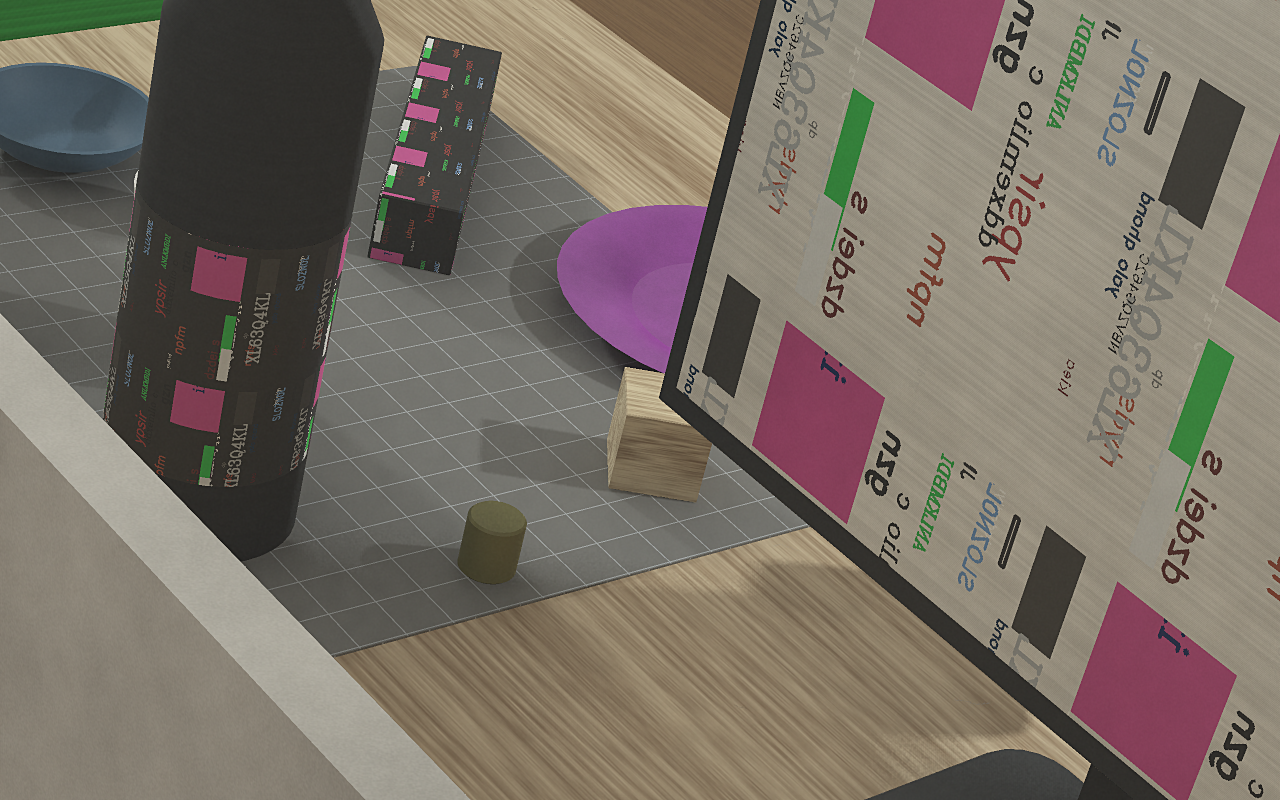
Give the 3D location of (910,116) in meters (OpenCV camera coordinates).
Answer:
(0.102, -0.107, 1.153)

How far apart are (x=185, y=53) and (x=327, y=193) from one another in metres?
0.080

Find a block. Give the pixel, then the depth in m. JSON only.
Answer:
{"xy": [653, 443], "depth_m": 1.390}

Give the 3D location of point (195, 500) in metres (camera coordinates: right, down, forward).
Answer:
(-0.185, 0.042, 1.270)

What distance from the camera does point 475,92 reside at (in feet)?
5.348

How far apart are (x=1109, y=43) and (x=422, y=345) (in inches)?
19.48

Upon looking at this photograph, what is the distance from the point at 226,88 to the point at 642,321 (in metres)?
0.400

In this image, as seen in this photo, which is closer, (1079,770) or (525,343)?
(1079,770)

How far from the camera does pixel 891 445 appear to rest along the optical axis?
1196 mm

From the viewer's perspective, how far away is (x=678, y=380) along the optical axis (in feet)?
4.229

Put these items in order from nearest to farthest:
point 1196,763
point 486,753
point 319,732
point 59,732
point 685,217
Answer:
1. point 319,732
2. point 59,732
3. point 1196,763
4. point 486,753
5. point 685,217

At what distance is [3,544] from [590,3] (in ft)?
9.368

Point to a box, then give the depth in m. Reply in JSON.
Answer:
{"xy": [435, 156], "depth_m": 1.559}

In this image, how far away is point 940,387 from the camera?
116.9 centimetres

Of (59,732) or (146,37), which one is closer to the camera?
(59,732)

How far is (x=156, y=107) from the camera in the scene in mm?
1201

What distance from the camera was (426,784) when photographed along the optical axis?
624 millimetres

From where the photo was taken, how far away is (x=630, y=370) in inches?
55.67

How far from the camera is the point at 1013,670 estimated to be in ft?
3.835
